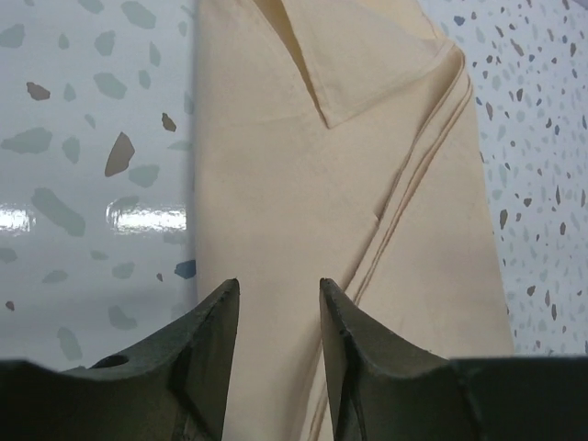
<question>Need to know the nearer one: the point at (265, 135) or the point at (480, 166).</question>
<answer>The point at (265, 135)</answer>
<question>How much further from the camera does the point at (393, 62) appear to be than the point at (69, 68)? Give it in centimeters.</question>
<answer>Roughly 11.6 cm</answer>
<question>camera distance: the point at (544, 296) less than the point at (322, 54)? (yes/no)</question>
<answer>No</answer>
<question>From this vantage point, how far off is the point at (560, 346)? Give it in centimeters.</question>
<answer>Roughly 45.4 cm</answer>
